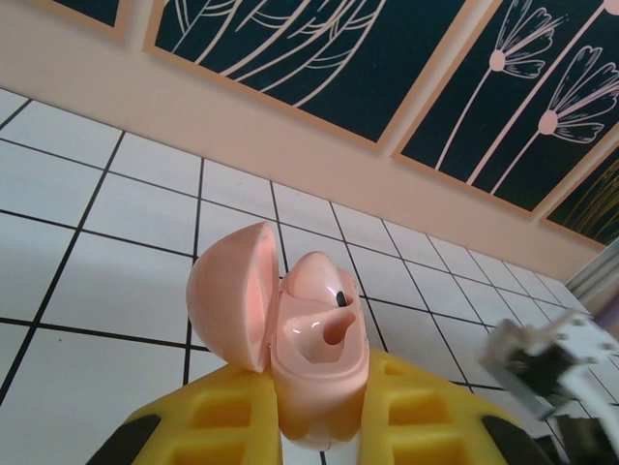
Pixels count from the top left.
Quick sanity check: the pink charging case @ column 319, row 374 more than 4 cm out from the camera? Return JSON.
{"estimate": true}
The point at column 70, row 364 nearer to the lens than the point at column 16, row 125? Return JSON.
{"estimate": true}
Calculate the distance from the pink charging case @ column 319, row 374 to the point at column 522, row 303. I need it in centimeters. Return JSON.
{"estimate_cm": 68.6}
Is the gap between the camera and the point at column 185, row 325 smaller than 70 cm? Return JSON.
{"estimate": true}
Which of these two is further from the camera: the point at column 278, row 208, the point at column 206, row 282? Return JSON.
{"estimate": "point at column 278, row 208"}
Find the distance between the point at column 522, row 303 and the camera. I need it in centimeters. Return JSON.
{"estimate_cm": 64.6}
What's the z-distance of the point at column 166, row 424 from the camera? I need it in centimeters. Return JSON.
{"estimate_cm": 6.1}
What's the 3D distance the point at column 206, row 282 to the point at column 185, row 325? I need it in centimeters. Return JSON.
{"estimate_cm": 24.5}
